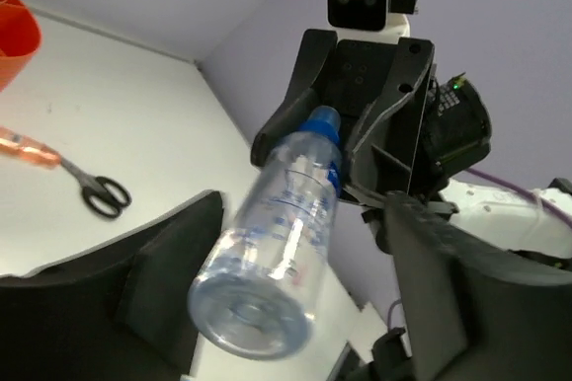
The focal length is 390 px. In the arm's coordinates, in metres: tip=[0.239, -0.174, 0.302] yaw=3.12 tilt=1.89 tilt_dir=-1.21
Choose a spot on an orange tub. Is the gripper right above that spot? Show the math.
Orange tub: at (21, 37)
Where the gripper would land: (303, 198)
Offset right in the picture ~ -0.233 m
Offset up in the picture ~ 0.290 m
Picture right, in the arm's axes = (cos(yaw), sin(yaw)) = (cos(3.12), sin(3.12)) = (-1.000, 0.022)
Picture up, in the arm's axes = (-sin(yaw), cos(yaw)) = (-0.022, -1.000)
Move = offset right * picture right + offset up * picture up = -0.233 * (-1.000, 0.022) + 0.290 * (-0.022, -1.000) = (0.227, -0.295) m
New position = tip + move = (0.239, -0.174) + (0.227, -0.295) = (0.466, -0.469) m
Length of the move = sqrt(0.227**2 + (-0.295)**2) = 0.372 m
Lined up (within 0.02 m)? 0.372 >= 0.02, so no
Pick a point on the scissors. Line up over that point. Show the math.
Scissors: at (106, 197)
Where the gripper would land: (303, 198)
Offset right in the picture ~ -0.056 m
Offset up in the picture ~ 0.274 m
Picture right, in the arm's axes = (cos(yaw), sin(yaw)) = (cos(3.12), sin(3.12)) = (-1.000, 0.022)
Picture up, in the arm's axes = (-sin(yaw), cos(yaw)) = (-0.022, -1.000)
Move = offset right * picture right + offset up * picture up = -0.056 * (-1.000, 0.022) + 0.274 * (-0.022, -1.000) = (0.050, -0.275) m
New position = tip + move = (0.239, -0.174) + (0.050, -0.275) = (0.289, -0.449) m
Length of the move = sqrt(0.050**2 + (-0.275)**2) = 0.280 m
Lined up already (within 0.02 m)? 0.280 >= 0.02, so no
